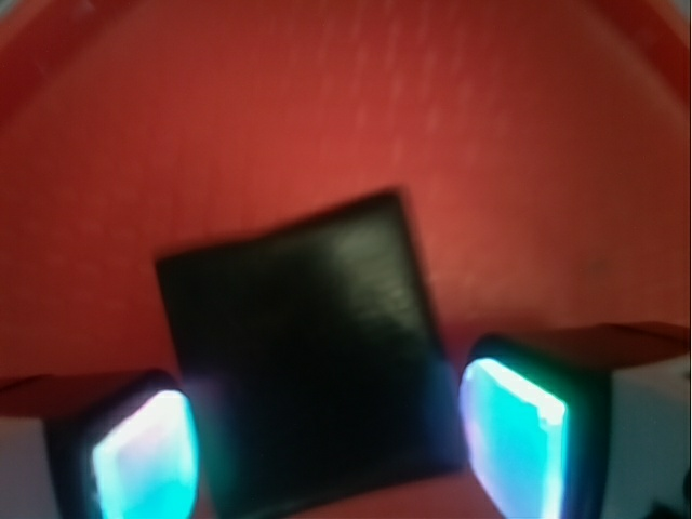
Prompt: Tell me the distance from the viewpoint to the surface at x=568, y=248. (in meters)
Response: 0.084 meters

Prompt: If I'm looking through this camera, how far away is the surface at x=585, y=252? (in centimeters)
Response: 8.4 centimeters

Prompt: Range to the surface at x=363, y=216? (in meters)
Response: 0.083 meters

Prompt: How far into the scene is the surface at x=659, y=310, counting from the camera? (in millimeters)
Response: 83 millimeters

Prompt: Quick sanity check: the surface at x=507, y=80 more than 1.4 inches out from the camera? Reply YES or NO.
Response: YES

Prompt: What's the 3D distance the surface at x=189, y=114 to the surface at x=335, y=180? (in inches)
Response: 1.6 inches

